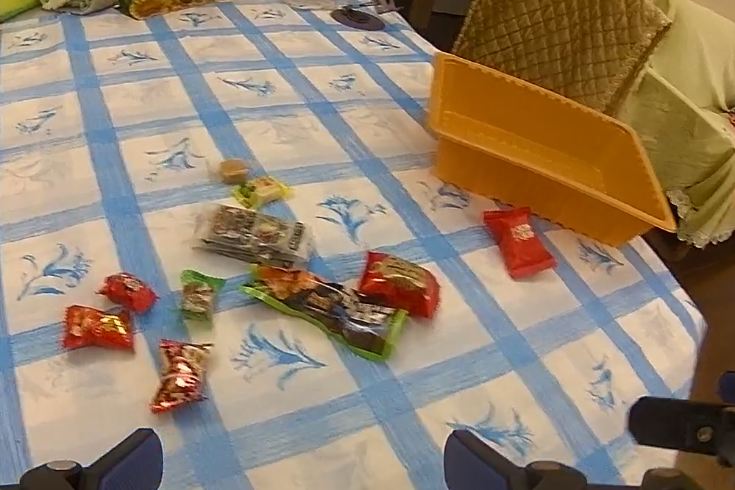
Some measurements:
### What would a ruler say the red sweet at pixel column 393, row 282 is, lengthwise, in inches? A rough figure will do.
2in.

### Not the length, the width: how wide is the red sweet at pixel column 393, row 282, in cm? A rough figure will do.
3cm.

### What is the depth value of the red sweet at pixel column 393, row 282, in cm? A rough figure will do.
38cm.

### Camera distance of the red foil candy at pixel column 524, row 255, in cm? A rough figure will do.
44cm.

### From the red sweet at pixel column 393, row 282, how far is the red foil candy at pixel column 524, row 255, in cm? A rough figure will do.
14cm.

